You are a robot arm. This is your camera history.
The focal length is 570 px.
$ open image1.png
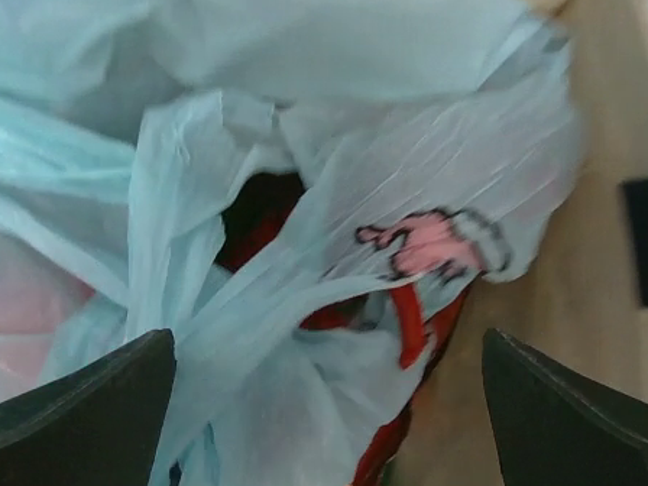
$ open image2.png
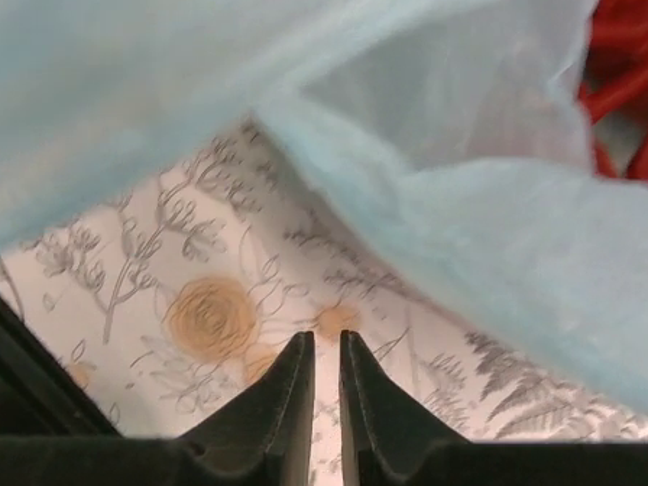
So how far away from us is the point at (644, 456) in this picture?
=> 3.3 centimetres
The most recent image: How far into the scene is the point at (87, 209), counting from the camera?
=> 23.4 centimetres
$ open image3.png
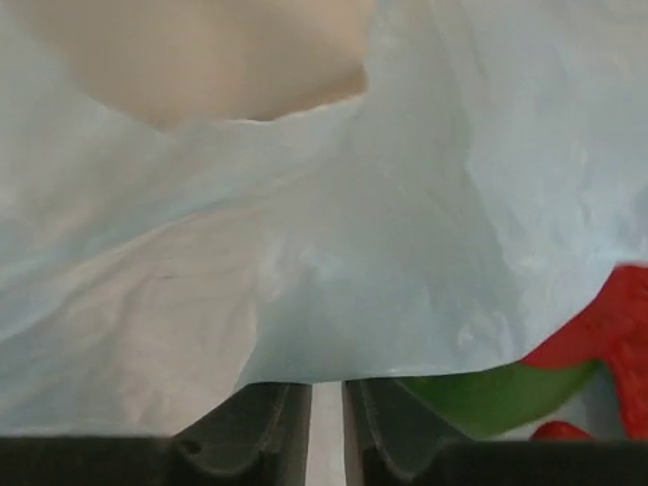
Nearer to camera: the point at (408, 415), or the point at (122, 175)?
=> the point at (408, 415)
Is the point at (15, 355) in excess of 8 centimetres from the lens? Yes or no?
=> yes
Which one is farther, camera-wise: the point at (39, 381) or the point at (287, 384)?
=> the point at (39, 381)
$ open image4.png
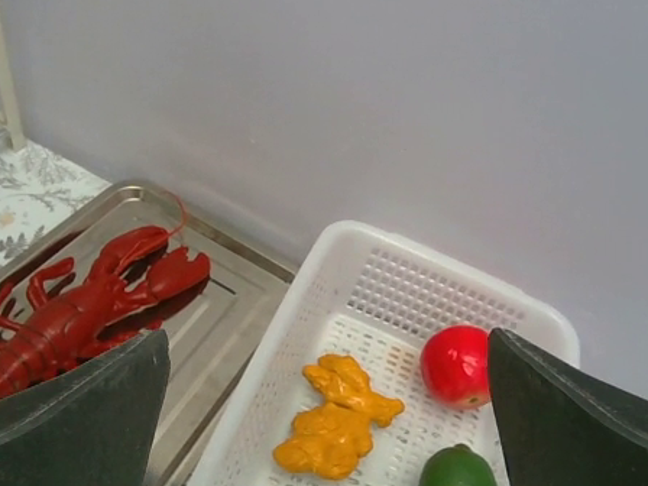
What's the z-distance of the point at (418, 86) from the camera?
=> 47.1 centimetres
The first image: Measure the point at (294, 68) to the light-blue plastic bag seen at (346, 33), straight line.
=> 2.1 centimetres
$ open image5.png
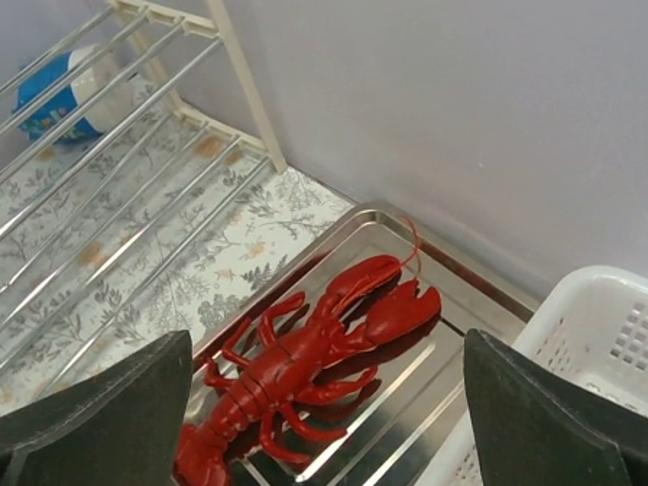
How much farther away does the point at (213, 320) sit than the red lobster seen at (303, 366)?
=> 9.6 centimetres
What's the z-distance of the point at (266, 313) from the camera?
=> 55.0 centimetres
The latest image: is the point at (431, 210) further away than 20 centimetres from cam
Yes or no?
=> yes
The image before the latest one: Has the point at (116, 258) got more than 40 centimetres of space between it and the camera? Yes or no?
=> yes
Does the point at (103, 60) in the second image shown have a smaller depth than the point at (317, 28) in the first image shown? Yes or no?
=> no
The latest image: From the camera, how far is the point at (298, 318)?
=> 56.1 centimetres
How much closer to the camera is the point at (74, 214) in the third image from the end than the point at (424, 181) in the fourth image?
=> 37.4 centimetres
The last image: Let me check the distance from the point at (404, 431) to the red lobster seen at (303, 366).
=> 10.3 centimetres
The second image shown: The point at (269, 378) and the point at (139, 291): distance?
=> 15.3 centimetres
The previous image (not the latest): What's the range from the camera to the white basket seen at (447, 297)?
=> 56.2 centimetres
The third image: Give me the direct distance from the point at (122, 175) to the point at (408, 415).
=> 10.2 centimetres
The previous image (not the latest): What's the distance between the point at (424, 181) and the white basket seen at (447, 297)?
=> 12.1 centimetres
